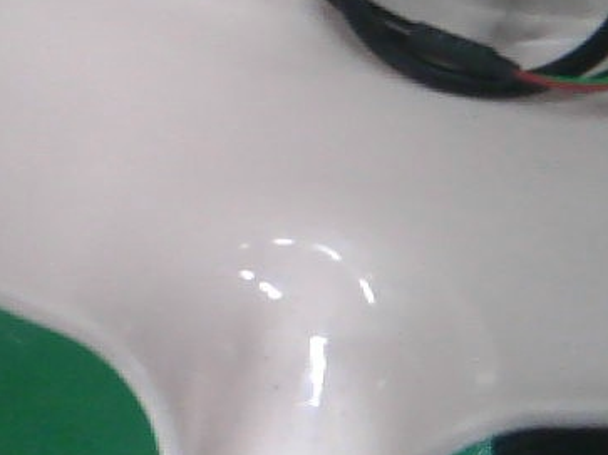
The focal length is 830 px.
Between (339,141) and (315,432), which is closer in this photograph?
(315,432)

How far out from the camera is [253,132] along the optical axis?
130mm

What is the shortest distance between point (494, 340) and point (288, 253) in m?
0.030

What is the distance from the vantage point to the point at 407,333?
0.107m

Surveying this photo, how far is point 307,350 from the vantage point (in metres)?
0.108

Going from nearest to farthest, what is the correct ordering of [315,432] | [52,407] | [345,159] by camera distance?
[315,432], [345,159], [52,407]

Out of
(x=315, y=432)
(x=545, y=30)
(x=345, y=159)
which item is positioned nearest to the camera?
(x=315, y=432)

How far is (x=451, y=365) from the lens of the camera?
0.103 meters

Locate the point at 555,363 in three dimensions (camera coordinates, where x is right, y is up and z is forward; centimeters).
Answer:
(2.9, -1.6, 9.9)

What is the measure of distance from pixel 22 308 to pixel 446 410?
0.171 feet

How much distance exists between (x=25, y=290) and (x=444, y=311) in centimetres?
5.2

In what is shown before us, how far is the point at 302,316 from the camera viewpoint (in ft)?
0.365

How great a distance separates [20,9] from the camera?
0.408ft

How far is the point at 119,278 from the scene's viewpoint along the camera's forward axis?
0.103 meters

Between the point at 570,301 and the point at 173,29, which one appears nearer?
the point at 570,301

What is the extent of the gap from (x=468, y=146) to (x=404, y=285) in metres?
0.032

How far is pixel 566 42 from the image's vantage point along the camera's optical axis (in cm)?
14.7

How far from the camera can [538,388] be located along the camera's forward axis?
0.097m

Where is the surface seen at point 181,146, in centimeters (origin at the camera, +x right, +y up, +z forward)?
(-1.8, 1.2, 12.3)

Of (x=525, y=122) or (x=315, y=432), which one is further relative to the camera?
(x=525, y=122)

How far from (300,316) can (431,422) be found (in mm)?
22

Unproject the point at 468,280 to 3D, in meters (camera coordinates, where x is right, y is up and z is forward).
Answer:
(0.021, -0.007, 0.109)
